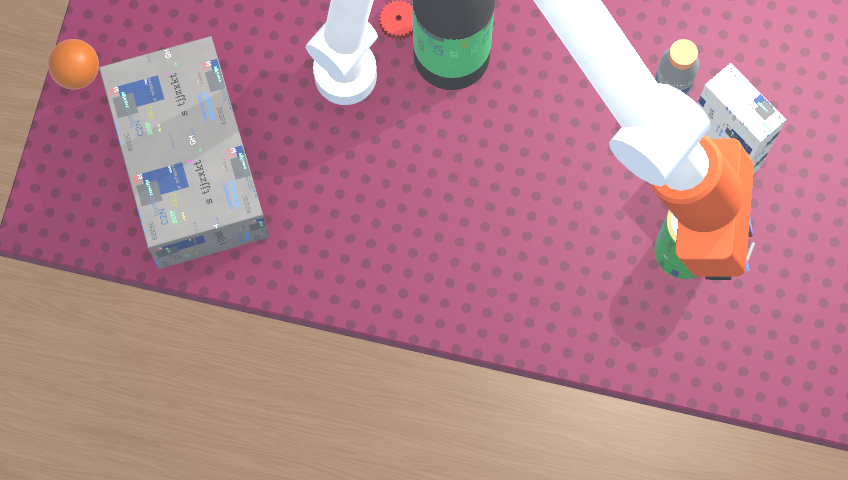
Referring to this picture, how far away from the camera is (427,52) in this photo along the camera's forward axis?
2.073 metres

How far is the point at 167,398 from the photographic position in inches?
117.43

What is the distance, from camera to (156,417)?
2975 mm

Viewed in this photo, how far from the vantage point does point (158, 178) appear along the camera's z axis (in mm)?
2038

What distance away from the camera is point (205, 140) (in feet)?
6.724

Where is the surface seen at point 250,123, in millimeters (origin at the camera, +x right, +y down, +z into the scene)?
(-197, -132, 2150)

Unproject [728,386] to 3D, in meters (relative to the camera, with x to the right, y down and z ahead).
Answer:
(0.332, 0.160, 2.068)

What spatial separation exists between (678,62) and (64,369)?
1.329 metres

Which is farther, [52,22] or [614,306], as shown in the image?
[52,22]

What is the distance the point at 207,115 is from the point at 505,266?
367 mm

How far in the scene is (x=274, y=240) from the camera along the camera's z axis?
2113mm

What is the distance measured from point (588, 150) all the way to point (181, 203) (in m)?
0.463

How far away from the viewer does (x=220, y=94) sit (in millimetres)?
2063

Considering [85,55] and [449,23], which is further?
[85,55]

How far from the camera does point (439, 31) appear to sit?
1995mm

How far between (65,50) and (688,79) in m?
0.691

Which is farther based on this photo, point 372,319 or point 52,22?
point 52,22
